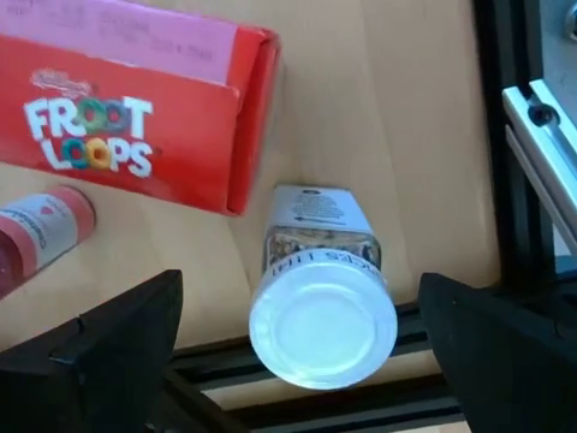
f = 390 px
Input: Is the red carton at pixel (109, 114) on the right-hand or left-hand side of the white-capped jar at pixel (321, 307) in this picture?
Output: left
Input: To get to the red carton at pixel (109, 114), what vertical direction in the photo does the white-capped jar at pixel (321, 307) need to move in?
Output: up
